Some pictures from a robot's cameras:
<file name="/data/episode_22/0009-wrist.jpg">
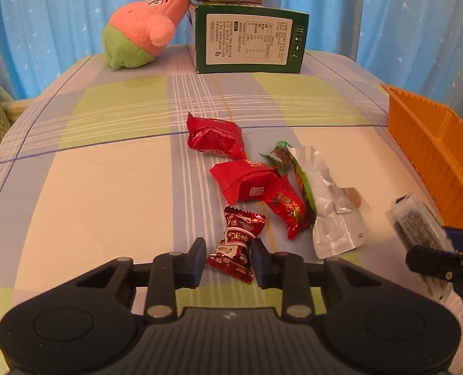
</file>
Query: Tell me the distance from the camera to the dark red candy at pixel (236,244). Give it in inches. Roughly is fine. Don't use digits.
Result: Six inches
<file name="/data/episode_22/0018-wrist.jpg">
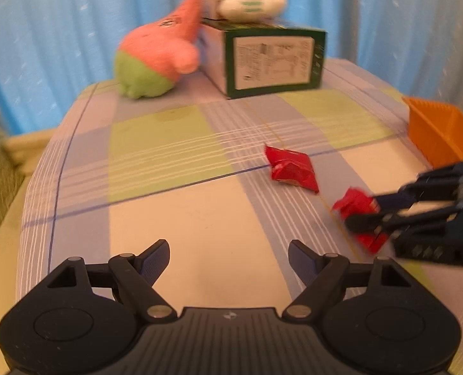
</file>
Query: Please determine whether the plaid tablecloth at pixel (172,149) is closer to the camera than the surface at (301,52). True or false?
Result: True
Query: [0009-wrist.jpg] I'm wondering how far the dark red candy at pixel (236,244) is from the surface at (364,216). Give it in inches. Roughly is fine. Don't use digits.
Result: Five inches
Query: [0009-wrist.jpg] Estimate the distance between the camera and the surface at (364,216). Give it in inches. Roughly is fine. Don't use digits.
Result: Eight inches
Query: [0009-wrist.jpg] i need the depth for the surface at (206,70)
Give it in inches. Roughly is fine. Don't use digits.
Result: Fifteen inches
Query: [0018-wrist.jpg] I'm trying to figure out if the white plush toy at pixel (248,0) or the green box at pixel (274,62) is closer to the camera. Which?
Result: The white plush toy
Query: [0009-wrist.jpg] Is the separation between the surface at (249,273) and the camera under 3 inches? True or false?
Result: False
